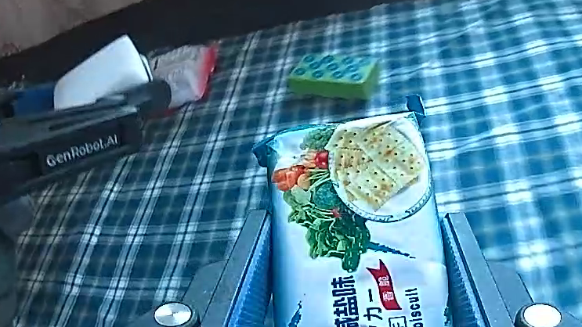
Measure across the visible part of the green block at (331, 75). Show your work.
True span: about 6.3 cm
Edge pixels: (290, 71), (378, 80)
Apparent span = sqrt((378 - 290)^2 + (80 - 71)^2) = 88 px
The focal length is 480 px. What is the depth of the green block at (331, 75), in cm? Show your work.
Depth = focal length * true span / apparent span = 480 * 6.3 / 88 = 34.4 cm
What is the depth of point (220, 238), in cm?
26.0
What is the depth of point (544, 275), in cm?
19.8
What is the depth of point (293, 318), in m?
0.094
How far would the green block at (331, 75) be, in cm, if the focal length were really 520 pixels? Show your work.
Depth = focal length * true span / apparent span = 520 * 6.3 / 88 = 37.2 cm
